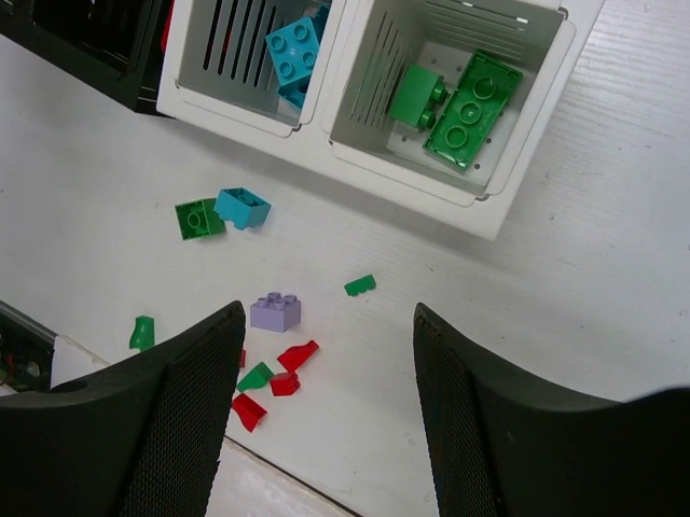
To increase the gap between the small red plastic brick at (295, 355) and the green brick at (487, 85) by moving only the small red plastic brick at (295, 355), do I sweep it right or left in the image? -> Left.
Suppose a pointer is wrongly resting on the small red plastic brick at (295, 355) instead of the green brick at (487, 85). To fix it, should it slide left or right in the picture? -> Right.
